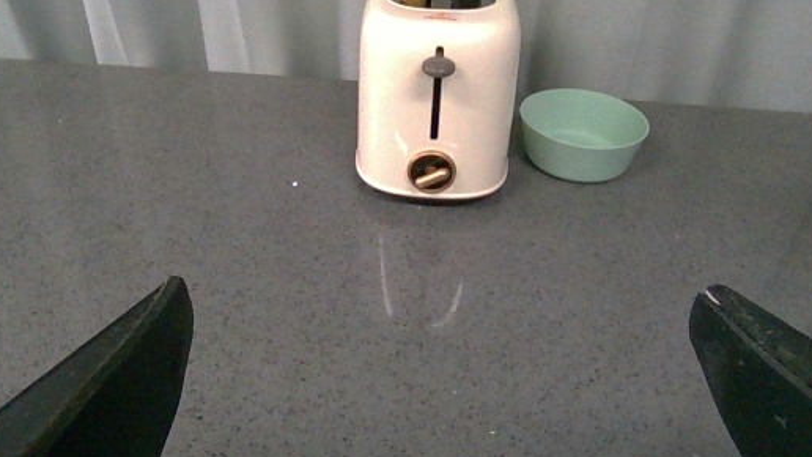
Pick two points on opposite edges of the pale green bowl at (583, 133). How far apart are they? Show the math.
Physical size ≈ 11.2 cm
Opposite edges: (523, 135), (647, 135)
Apparent size = 647 − 523 = 124 px
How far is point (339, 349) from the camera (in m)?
0.410
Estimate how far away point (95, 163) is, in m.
0.606
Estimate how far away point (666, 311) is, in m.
0.444
